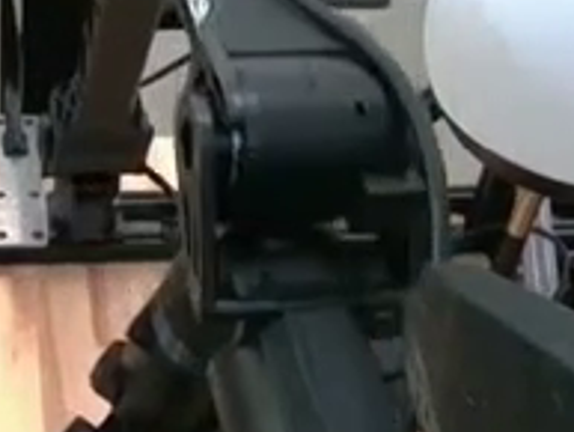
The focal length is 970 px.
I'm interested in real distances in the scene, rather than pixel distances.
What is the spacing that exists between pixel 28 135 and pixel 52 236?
5.43 inches

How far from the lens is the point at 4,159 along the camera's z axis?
0.868 metres

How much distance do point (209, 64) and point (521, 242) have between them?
1.471 feet

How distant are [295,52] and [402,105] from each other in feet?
0.125

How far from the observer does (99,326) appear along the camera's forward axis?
76.8 cm

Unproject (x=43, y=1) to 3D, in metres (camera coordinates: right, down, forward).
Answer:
(-0.272, -0.239, 1.038)

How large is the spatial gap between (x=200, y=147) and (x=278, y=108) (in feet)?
0.088

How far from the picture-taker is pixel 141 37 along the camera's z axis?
24.00 inches

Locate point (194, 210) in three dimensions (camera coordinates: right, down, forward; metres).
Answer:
(-0.031, -0.002, 0.315)

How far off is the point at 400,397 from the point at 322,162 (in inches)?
3.01

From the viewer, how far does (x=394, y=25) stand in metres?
3.014

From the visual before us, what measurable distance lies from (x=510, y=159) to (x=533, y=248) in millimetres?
263

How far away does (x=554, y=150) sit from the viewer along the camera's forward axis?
0.587 meters

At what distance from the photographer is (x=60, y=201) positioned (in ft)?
2.679

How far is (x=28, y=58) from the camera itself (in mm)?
1080

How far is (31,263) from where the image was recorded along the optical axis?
0.805m

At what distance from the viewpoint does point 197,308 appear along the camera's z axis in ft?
1.054

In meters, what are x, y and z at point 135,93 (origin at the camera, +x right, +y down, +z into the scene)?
(-0.108, -0.086, 0.674)
